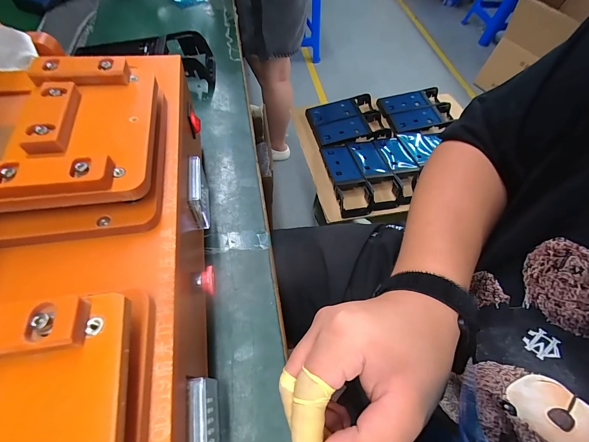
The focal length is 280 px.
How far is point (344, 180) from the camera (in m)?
0.682
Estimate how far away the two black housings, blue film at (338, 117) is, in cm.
82.4
